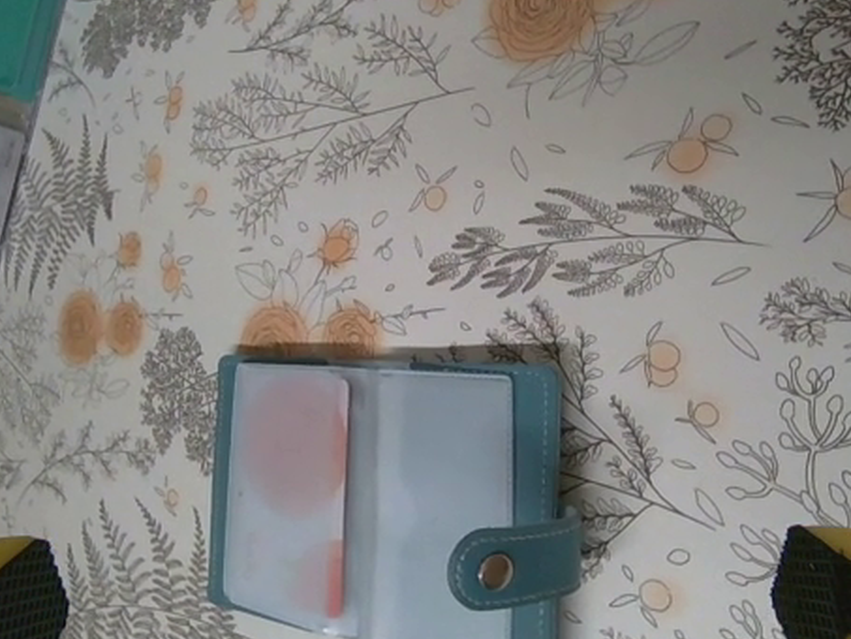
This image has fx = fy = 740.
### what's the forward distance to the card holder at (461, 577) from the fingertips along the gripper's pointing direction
about 65 mm

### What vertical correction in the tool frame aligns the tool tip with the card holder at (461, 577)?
down by 71 mm

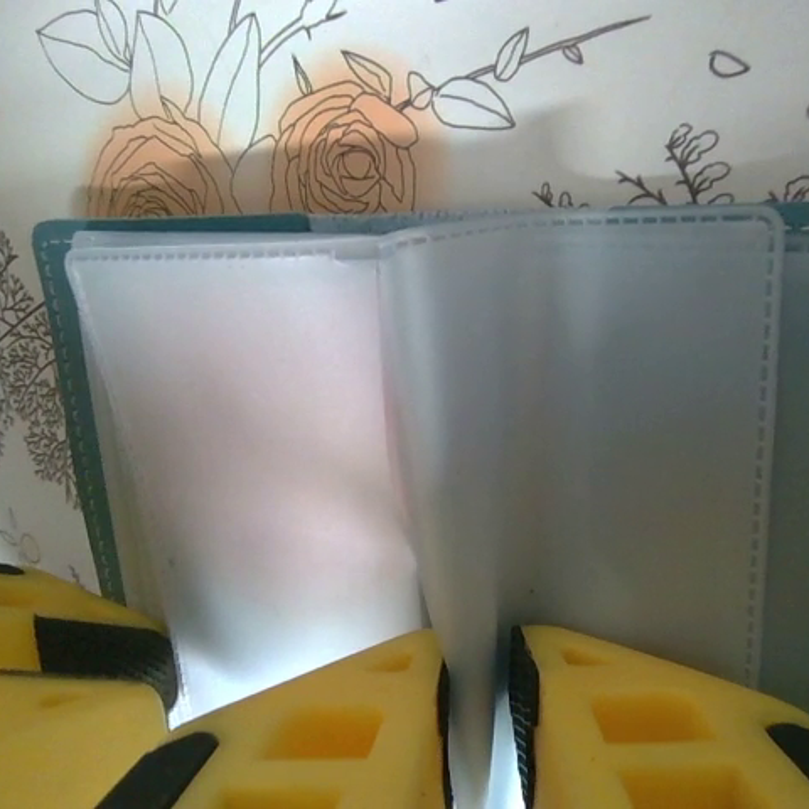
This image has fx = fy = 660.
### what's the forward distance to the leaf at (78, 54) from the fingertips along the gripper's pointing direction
about 61 mm

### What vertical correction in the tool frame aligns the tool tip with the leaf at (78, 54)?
up by 79 mm

